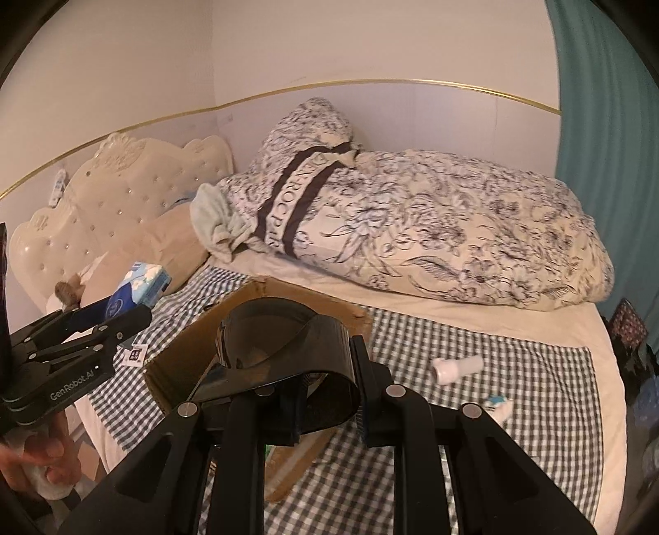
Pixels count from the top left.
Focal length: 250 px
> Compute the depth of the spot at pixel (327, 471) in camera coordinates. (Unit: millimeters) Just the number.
281
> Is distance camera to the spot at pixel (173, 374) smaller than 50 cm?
yes
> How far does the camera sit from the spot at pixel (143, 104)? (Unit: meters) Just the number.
0.937
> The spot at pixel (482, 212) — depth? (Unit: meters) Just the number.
0.587
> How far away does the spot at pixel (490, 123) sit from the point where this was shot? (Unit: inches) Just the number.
31.9
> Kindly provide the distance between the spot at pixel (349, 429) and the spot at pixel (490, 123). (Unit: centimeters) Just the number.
124.2
